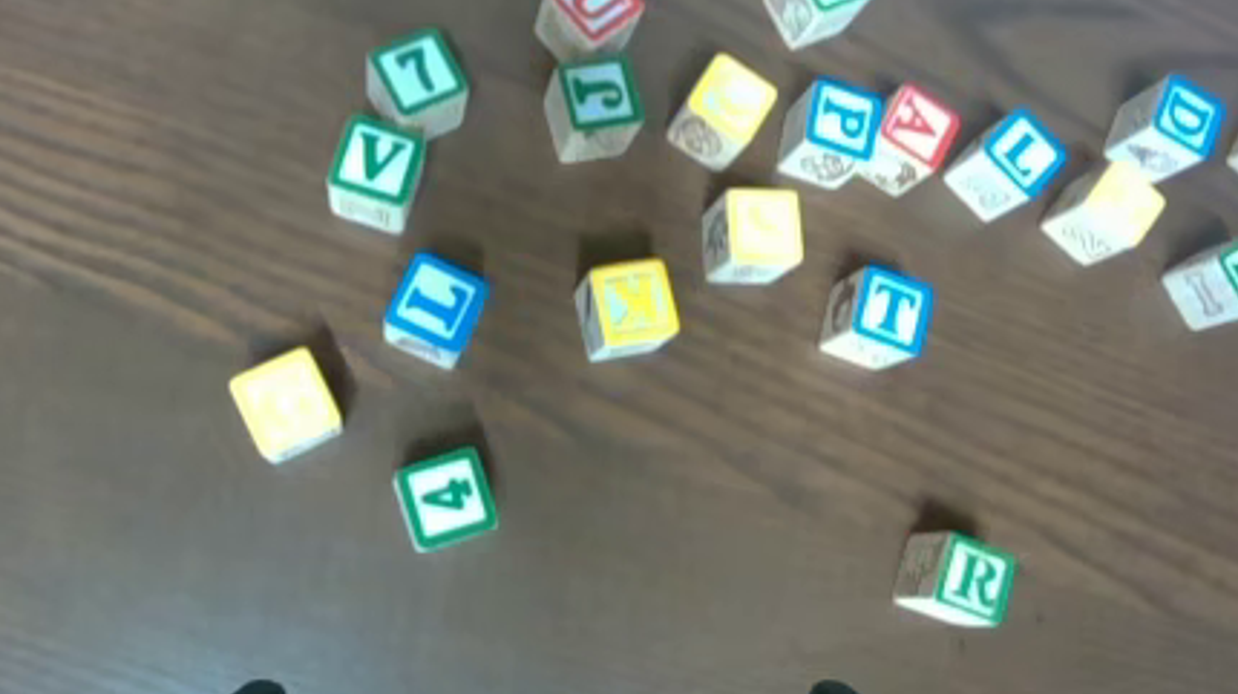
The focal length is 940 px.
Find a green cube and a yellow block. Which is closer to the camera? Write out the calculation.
Green cube: pixel (444, 490), depth ≈ 33.4 cm
Yellow block: pixel (732, 99), depth ≈ 37.7 cm
Compare the depths: 33.4 < 37.7
Closer: green cube
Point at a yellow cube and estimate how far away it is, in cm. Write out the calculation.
Pixel: (283, 401)
Endpoints: (265, 363), (308, 448)
Size in pixels = √((308 − 265)² + (448 − 363)²) = 95 px
True size ≈ 3.3 cm
Distance from the camera = focal length × true size ÷ size in pixels = 940 × 3.3 ÷ 95 = 32.7 cm
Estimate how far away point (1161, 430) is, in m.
0.42
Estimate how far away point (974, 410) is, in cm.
40.7
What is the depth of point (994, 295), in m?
0.42
